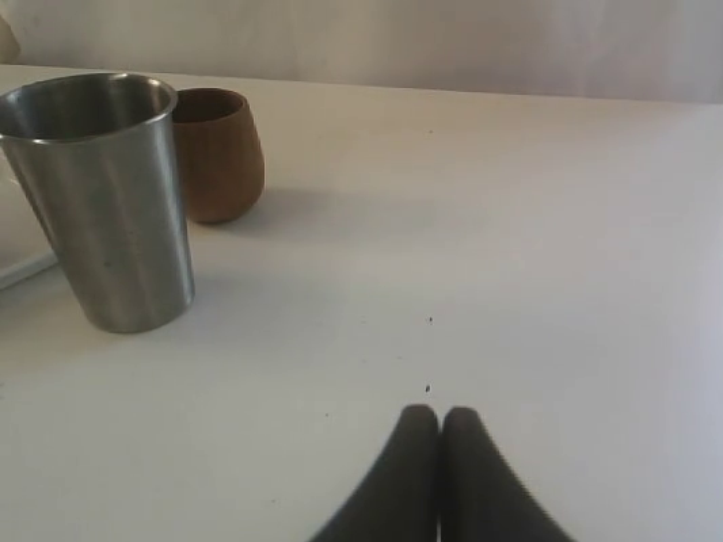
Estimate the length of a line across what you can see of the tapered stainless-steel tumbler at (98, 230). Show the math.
Actual size ≈ 13.4 cm
Opposite edges: (84, 75), (107, 330)
Apparent size = sqrt((107 - 84)^2 + (330 - 75)^2) = 256 px
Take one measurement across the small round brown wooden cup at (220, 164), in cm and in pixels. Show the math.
Actual size ≈ 9.2 cm
Opposite edges: (210, 88), (229, 221)
Apparent size = sqrt((229 - 210)^2 + (221 - 88)^2) = 134 px
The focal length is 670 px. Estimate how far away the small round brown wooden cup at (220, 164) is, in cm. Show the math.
Distance from the camera = focal length * actual size / apparent size = 670 * 9.2 / 134 = 46.0 cm
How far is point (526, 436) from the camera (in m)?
0.311
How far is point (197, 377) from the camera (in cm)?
33.9
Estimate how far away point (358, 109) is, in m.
0.648
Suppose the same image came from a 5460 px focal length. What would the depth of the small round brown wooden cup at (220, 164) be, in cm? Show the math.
Distance from the camera = focal length * actual size / apparent size = 5460 * 9.2 / 134 = 374.9 cm
